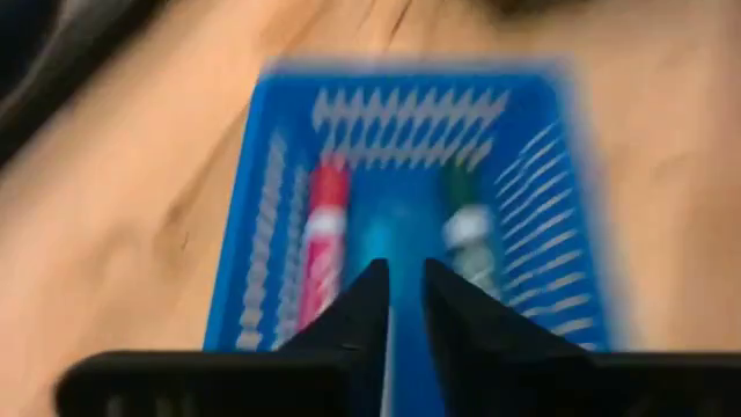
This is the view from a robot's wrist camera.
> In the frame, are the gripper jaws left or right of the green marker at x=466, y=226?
left
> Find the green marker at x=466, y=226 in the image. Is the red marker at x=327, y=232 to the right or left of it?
left
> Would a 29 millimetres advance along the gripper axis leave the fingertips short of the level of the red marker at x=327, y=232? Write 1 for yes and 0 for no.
1
